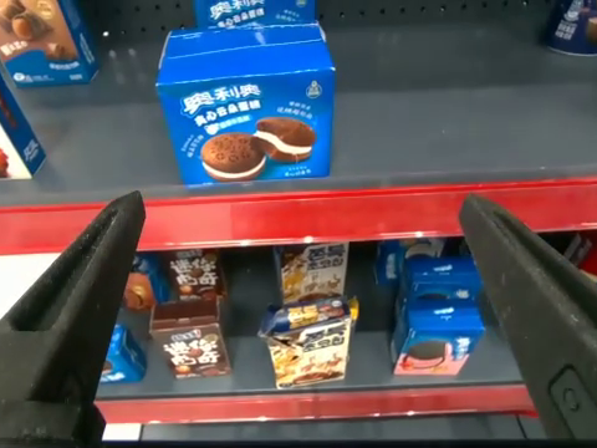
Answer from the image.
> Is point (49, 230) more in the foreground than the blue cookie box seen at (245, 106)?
Nope.
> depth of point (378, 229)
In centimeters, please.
Around 33 centimeters.
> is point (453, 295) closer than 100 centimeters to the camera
Yep.
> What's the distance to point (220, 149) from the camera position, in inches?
11 inches, roughly.
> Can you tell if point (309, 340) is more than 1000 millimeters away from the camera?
Nope.
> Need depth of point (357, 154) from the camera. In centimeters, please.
Somewhere near 34 centimeters.
